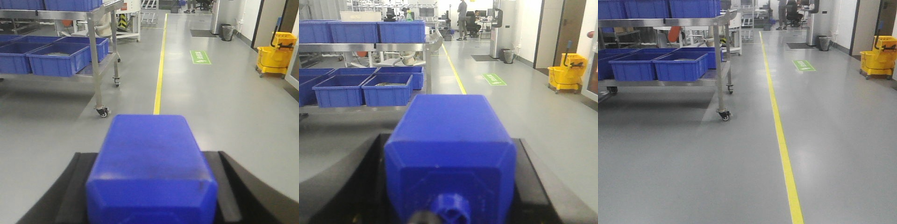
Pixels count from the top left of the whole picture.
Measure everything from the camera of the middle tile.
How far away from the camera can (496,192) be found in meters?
0.07

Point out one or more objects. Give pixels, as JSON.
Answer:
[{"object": "rack", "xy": [370, 47]}]

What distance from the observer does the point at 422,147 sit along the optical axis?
7.5cm

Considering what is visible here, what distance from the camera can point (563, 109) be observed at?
2823 mm

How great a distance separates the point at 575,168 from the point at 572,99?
1.63 m

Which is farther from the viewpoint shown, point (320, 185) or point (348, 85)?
point (348, 85)

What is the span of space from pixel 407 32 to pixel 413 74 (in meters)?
0.39

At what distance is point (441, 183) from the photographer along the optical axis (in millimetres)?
71

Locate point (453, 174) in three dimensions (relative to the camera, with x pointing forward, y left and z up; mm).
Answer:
(70, -3, -22)

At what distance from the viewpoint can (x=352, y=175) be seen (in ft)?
0.25

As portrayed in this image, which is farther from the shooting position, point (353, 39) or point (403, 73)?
point (403, 73)

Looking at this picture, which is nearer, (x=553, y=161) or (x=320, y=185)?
(x=320, y=185)

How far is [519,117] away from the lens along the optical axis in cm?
269.6

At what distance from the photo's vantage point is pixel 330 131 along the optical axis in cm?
216.6

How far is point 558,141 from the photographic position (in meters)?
2.17

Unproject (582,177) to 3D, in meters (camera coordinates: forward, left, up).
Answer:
(1.699, -1.022, -0.554)

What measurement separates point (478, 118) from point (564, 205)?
42 mm

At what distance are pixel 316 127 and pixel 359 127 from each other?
402 millimetres
